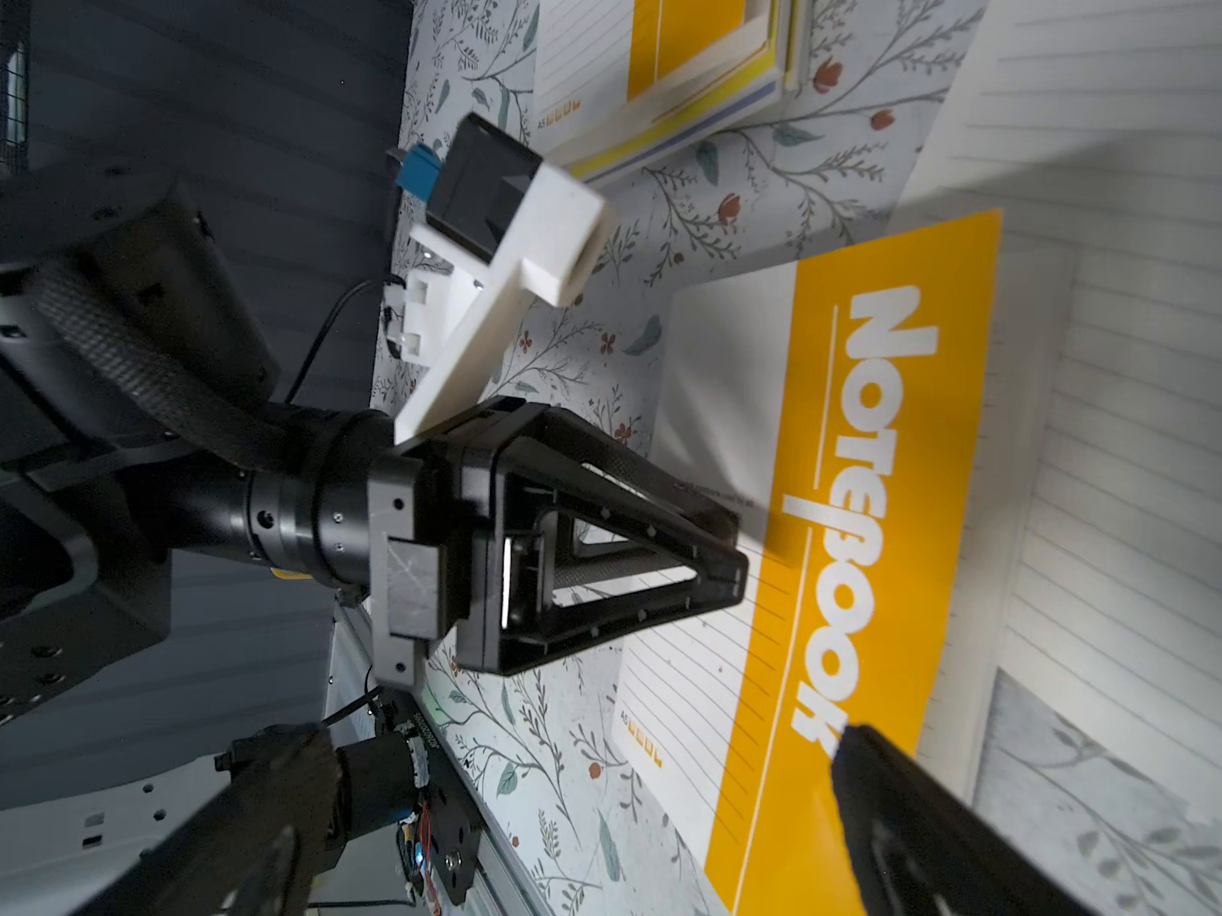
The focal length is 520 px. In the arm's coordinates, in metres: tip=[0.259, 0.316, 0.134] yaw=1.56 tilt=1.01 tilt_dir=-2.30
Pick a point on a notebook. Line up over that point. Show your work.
Notebook: at (877, 514)
Spot straight below the gripper: (860, 658)
Offset right in the image ~ 0.010 m
Offset up in the image ~ 0.042 m
Image right, in the arm's axes = (cos(yaw), sin(yaw)) = (cos(1.56), sin(1.56)) = (0.011, 1.000)
Image up, in the arm's axes = (-sin(yaw), cos(yaw)) = (-1.000, 0.011)
Move = offset right * image right + offset up * image up = 0.010 * (0.011, 1.000) + 0.042 * (-1.000, 0.011) = (-0.042, 0.010) m
New position = tip + move = (0.259, 0.316) + (-0.042, 0.010) = (0.217, 0.326) m
Length of the move = sqrt((-0.042)**2 + 0.010**2) = 0.043 m
Already lined up (within 0.02 m)? 0.043 >= 0.02, so no
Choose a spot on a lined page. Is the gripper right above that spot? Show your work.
Lined page: at (1151, 127)
Spot straight below the gripper: (860, 658)
Offset right in the image ~ 0.076 m
Offset up in the image ~ 0.132 m
Image right, in the arm's axes = (cos(yaw), sin(yaw)) = (cos(1.56), sin(1.56)) = (0.011, 1.000)
Image up, in the arm's axes = (-sin(yaw), cos(yaw)) = (-1.000, 0.011)
Move = offset right * image right + offset up * image up = 0.076 * (0.011, 1.000) + 0.132 * (-1.000, 0.011) = (-0.131, 0.077) m
New position = tip + move = (0.259, 0.316) + (-0.131, 0.077) = (0.128, 0.393) m
Length of the move = sqrt((-0.131)**2 + 0.077**2) = 0.152 m
Lined up (within 0.02 m)? 0.152 >= 0.02, so no
